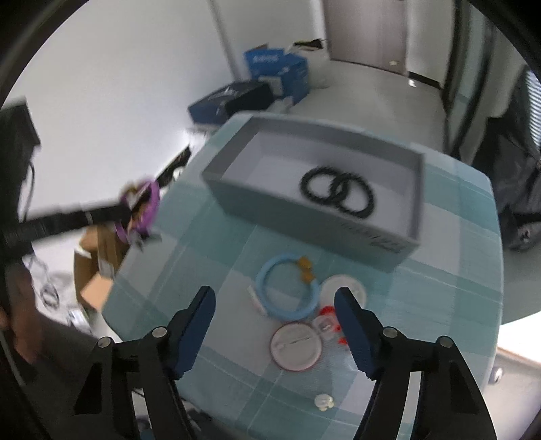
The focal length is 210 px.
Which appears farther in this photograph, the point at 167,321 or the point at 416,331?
the point at 167,321

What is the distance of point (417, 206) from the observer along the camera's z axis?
0.440ft

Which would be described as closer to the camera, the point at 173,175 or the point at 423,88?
the point at 173,175

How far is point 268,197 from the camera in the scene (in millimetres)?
151

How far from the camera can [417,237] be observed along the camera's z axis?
4.54 inches

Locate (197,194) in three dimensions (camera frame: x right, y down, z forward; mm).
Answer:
(-96, -50, 242)

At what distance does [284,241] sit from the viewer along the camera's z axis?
196mm

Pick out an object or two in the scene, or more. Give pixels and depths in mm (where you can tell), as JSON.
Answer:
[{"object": "grey tray", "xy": [233, 199], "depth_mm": 182}, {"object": "light blue ring", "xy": [287, 287]}]

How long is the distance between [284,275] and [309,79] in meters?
1.394

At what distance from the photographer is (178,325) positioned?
78mm

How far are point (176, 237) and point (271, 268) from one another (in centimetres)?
11.6

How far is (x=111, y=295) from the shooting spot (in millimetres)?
194

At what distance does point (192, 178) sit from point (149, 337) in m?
0.233

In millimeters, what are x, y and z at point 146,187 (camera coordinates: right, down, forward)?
(-101, -37, 138)

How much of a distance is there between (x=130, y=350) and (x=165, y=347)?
0.058 ft

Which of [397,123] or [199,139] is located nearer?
[199,139]

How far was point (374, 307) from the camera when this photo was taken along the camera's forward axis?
154mm

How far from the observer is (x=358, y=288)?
161 mm
